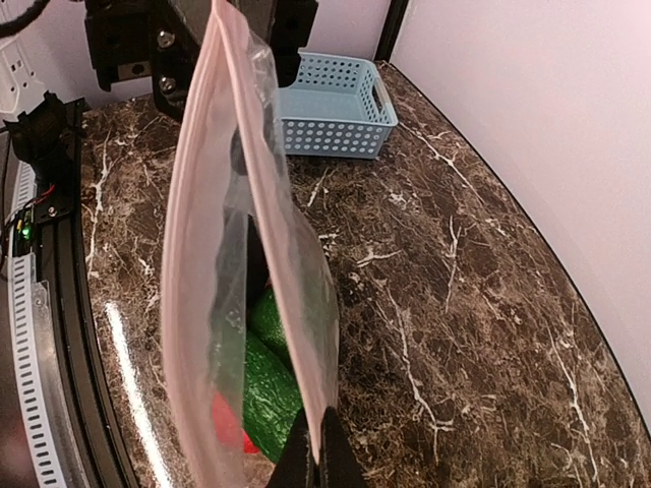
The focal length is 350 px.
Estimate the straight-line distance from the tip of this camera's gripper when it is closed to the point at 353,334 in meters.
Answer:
0.32

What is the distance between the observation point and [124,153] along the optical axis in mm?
496

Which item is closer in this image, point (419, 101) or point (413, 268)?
point (413, 268)

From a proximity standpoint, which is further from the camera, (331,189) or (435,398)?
(331,189)

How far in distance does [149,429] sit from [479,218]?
1.848 feet

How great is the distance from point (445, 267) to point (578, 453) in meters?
0.36

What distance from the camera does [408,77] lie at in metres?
0.78

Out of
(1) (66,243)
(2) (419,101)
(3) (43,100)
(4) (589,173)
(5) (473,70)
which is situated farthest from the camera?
(2) (419,101)

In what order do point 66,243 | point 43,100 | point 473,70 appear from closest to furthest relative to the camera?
point 43,100 → point 66,243 → point 473,70

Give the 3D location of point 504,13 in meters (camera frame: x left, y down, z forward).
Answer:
(-0.347, -0.426, 0.479)

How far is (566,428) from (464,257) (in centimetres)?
31.0

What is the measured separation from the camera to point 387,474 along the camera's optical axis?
32.0 centimetres

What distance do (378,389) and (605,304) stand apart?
0.45 meters

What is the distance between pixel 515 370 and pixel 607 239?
282 mm

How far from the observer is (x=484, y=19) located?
522 mm

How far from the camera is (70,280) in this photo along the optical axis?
373 millimetres

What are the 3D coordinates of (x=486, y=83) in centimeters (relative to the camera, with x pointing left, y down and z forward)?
(-33.6, -31.7, 58.0)

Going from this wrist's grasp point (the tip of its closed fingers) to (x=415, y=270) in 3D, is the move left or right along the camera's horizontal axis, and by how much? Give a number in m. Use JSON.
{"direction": "right", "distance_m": 0.136}

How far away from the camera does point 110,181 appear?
0.46 metres

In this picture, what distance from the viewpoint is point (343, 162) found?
0.55 m

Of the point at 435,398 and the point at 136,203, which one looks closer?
the point at 435,398

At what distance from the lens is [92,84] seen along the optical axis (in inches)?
22.08

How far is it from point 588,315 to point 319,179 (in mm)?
525

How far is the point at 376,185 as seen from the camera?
0.54 meters

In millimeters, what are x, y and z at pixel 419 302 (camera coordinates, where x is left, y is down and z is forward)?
(-136, 76, 440)

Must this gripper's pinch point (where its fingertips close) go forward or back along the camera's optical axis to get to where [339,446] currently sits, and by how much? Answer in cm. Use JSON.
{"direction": "back", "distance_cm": 2.3}

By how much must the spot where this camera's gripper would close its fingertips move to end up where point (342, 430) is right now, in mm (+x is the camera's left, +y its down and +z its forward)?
(-6, -6, -16)
